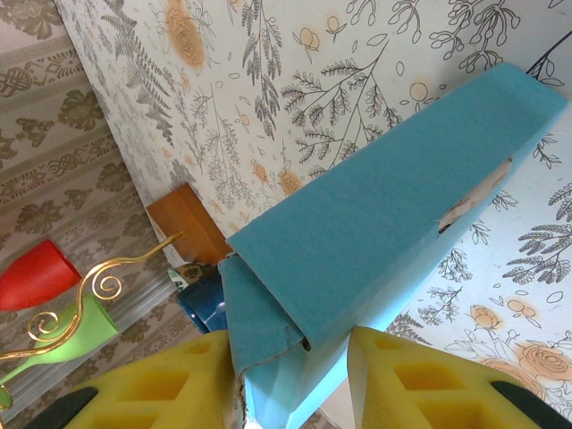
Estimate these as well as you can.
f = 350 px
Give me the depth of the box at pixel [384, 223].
8.7 centimeters.
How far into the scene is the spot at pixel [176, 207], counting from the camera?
48.0 centimeters.
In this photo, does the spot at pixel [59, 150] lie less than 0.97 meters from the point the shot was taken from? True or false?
True.
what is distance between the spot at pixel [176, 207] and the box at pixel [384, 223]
43.1 centimeters.
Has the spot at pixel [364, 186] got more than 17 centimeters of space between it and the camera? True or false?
False.
